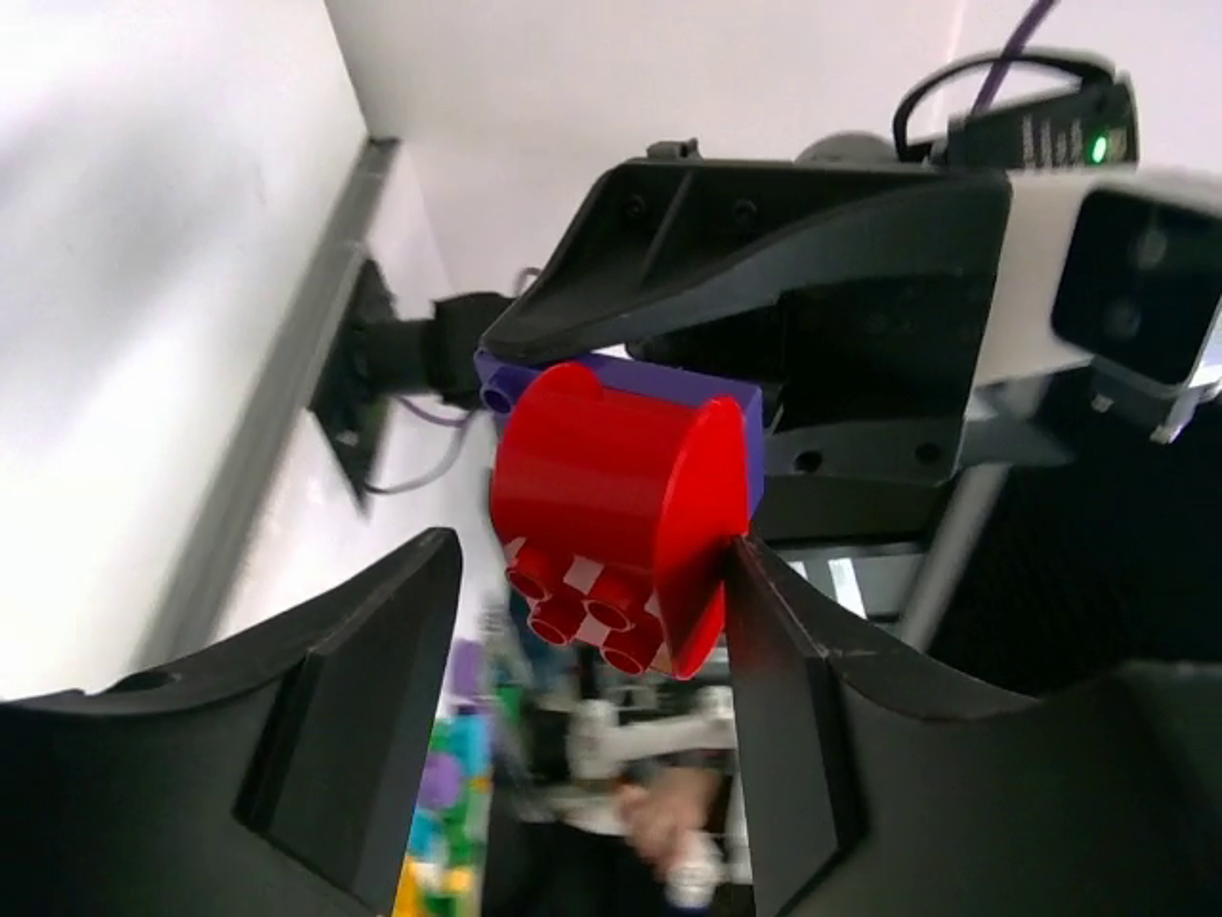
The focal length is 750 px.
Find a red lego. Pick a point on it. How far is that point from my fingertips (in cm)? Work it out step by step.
Where the fingertips would meet: pixel (580, 549), depth ≈ 14.9 cm
Red lego: pixel (617, 501), depth ≈ 11.9 cm
Forward = object depth − fingertip depth = 11.9 − 14.9 = -3.0 cm
Right of the fingertips ≈ 0.7 cm
Down from the fingertips ≈ -1.1 cm
Straight-line distance = √(forward² + right² + down²) = √((-3.0)² + 0.7² + (-1.1)²) = 3.3 cm
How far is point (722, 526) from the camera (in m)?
0.142
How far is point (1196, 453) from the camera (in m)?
2.409
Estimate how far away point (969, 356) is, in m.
0.200
